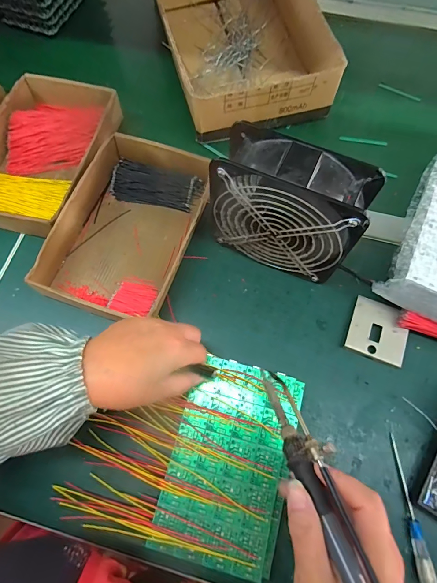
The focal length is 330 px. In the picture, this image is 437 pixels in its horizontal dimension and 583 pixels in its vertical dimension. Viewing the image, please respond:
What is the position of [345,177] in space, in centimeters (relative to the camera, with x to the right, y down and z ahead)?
(11.4, -10.2, 29.9)

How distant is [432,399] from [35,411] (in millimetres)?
383

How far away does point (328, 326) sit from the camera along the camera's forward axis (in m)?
0.386

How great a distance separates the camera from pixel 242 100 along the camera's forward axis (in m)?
0.441

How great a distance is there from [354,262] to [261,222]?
0.158m

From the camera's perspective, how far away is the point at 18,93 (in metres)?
0.480

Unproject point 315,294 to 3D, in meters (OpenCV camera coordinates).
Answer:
(0.116, 0.003, 0.401)

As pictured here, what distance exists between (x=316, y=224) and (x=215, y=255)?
0.493ft

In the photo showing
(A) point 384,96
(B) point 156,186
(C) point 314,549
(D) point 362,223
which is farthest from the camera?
(A) point 384,96

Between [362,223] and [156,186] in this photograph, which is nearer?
[362,223]

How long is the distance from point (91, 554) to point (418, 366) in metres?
0.361

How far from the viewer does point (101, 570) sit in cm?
23.9

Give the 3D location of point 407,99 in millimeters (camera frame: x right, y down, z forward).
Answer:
(306, -311, 541)

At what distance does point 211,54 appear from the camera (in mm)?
557

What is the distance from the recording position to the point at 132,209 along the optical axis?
1.458ft

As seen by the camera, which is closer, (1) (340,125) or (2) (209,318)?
(2) (209,318)

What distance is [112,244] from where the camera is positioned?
16.76 inches

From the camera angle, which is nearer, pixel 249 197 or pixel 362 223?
pixel 362 223

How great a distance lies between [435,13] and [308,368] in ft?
2.217

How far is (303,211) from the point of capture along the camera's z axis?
0.988 ft

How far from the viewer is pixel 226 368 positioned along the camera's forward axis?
0.345 metres

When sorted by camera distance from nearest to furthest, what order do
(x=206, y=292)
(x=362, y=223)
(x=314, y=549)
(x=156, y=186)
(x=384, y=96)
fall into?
(x=314, y=549) < (x=362, y=223) < (x=206, y=292) < (x=156, y=186) < (x=384, y=96)

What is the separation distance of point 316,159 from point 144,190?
245 mm
